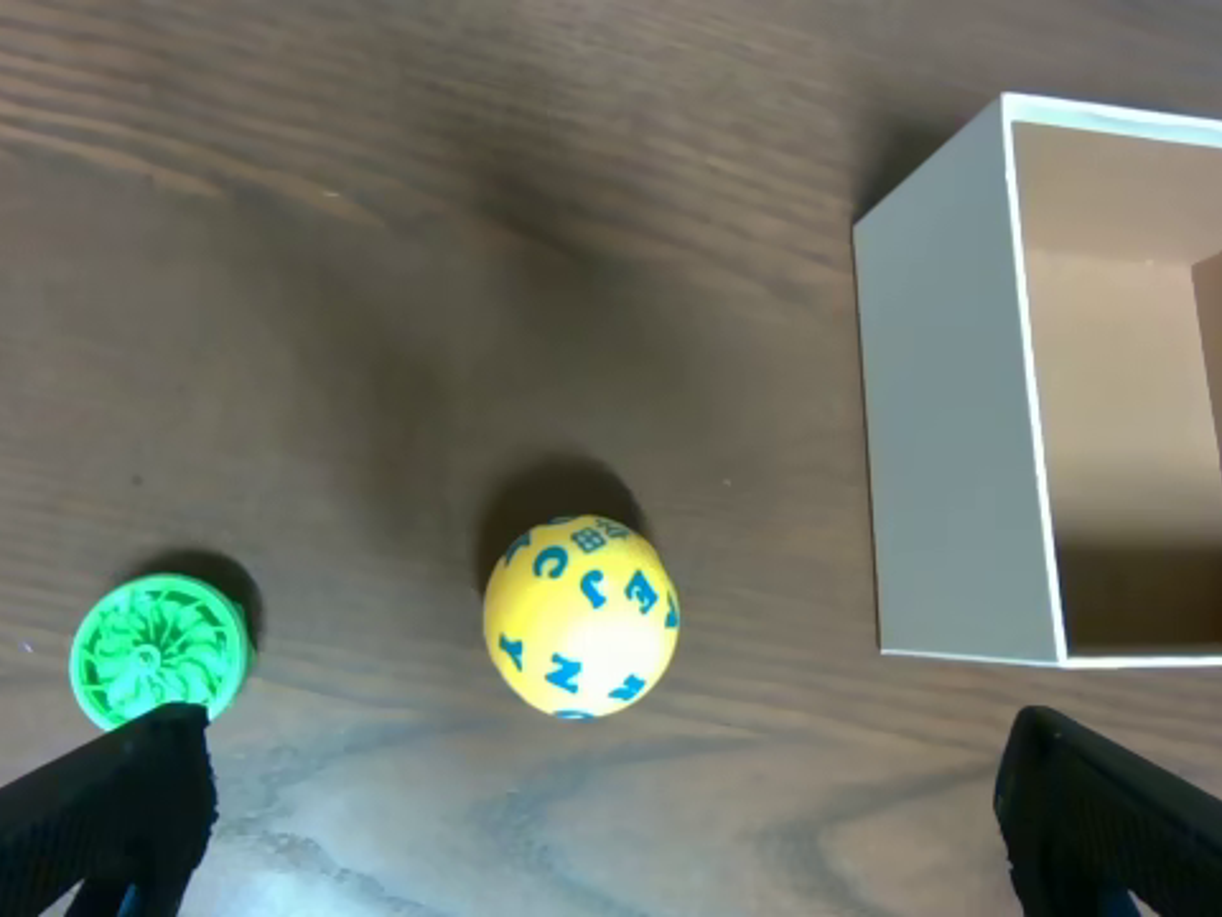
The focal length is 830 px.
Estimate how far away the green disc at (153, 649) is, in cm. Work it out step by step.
Actual span ≈ 5.4 cm
Endpoints: (70, 657), (249, 640)
Apparent span = √((249 - 70)² + (657 - 640)²) = 180 px
Depth = focal length · actual span / apparent span = 830 · 5.4 / 180 = 24.9 cm
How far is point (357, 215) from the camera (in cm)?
32.5
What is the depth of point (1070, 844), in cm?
8.4
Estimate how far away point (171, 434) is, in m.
0.296
